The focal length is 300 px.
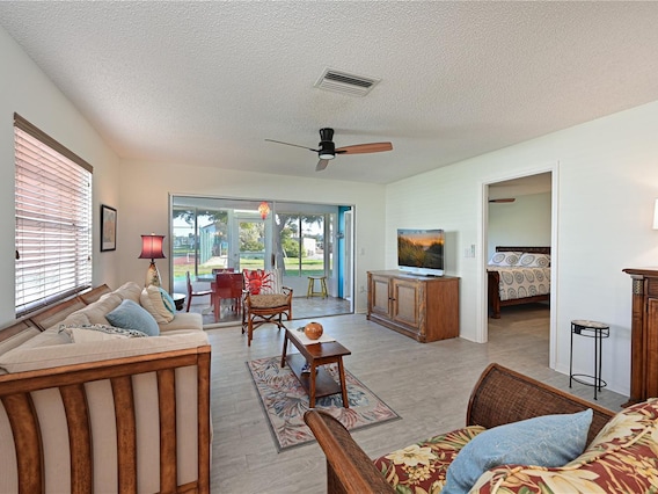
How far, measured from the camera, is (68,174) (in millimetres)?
2627

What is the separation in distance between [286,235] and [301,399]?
4560 mm

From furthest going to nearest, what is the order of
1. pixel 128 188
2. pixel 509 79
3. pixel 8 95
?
pixel 128 188 > pixel 509 79 > pixel 8 95

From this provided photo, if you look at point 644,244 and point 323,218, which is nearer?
point 644,244

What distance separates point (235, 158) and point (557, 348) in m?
4.57

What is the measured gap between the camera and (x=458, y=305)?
4470mm

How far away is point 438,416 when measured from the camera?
2.37 m

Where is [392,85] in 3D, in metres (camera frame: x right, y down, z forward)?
(0.47, -1.21, 2.26)

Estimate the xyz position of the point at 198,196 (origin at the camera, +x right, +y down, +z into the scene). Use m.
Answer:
(-2.04, -0.79, 4.79)

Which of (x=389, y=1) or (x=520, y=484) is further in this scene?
(x=389, y=1)

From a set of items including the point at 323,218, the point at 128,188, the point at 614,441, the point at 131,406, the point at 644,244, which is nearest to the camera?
the point at 614,441

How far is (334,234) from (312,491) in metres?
5.89

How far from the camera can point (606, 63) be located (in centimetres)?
196

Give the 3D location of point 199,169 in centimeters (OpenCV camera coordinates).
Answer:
(-202, -121, 479)

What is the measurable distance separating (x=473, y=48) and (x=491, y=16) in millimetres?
256

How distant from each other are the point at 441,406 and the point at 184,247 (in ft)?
14.7

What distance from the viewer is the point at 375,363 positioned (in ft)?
11.3

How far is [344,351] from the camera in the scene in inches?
99.7

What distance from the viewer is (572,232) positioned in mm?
3095

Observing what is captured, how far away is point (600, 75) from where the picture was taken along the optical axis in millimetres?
2108

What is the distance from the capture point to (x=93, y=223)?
319 centimetres

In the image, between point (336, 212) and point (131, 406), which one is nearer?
point (131, 406)

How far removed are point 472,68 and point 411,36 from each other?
1.92 ft
